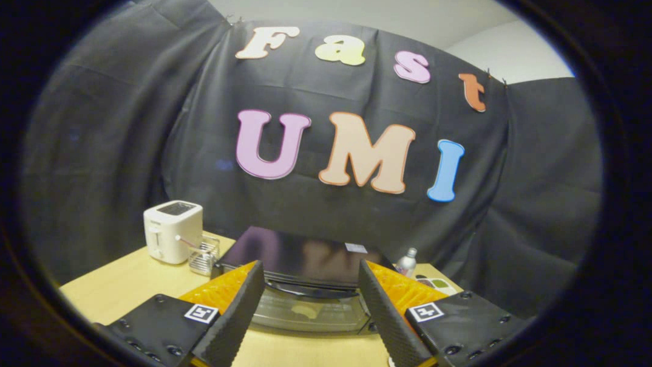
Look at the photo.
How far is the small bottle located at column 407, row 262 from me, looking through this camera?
The distance from the camera to the small bottle located at column 407, row 262 is 52.1 cm.
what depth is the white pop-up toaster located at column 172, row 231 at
The white pop-up toaster located at column 172, row 231 has a depth from the camera of 38.3 cm.
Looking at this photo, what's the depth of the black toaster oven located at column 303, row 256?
From the lens, the black toaster oven located at column 303, row 256 is about 34.4 cm away.
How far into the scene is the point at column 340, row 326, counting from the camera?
Relative to the camera, the point at column 340, row 326 sits at a depth of 30.4 cm.
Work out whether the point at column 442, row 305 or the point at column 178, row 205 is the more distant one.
Between the point at column 178, row 205 and the point at column 442, row 305, the one that lies farther from the camera is the point at column 178, row 205.
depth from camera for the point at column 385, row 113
The point at column 385, row 113 is at a depth of 73.6 cm.
